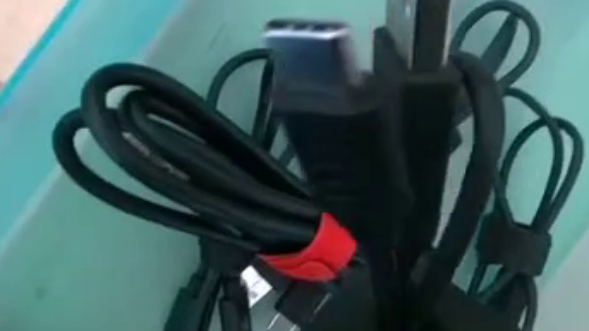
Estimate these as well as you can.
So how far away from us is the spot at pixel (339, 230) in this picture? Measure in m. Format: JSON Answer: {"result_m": 0.154}
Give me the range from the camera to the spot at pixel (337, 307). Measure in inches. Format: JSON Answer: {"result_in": 3.3}
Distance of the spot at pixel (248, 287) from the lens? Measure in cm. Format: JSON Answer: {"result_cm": 18.3}
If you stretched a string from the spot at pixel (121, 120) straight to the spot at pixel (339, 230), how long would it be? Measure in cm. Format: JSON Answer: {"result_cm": 6.3}
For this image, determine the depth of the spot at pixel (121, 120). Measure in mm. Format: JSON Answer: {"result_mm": 134}
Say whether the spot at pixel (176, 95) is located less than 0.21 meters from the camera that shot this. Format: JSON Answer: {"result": true}
